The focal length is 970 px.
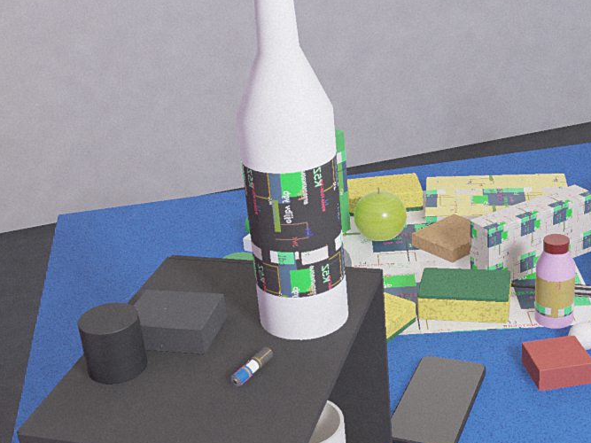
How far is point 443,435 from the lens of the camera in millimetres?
1006

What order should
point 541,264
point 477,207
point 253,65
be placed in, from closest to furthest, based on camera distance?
point 253,65, point 541,264, point 477,207

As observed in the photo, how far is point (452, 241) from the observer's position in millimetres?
1366

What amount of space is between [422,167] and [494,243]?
434 millimetres

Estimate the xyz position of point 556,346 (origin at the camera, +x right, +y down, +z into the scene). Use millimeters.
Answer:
(295, 141, 1099)

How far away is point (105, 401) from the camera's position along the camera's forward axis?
0.75 metres

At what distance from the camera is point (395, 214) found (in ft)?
4.57

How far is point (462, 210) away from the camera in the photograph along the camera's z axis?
1.47m

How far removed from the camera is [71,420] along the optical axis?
2.397ft

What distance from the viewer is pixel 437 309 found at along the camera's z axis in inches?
47.72

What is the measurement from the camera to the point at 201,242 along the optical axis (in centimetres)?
148.3

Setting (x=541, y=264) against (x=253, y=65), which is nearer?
(x=253, y=65)

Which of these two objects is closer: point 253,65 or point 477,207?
point 253,65

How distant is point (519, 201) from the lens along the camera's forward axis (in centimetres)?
147.5

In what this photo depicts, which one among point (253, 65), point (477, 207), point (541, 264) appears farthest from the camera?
point (477, 207)

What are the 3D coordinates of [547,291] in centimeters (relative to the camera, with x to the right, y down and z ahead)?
(30.1, 8.4, 116.4)

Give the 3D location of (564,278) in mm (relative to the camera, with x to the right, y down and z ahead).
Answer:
(318, 68, 1152)

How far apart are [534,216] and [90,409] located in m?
0.72

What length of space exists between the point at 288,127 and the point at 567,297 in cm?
57.3

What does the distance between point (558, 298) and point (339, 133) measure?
0.41 meters

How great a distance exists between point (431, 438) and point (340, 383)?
0.12 metres

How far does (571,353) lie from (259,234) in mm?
476
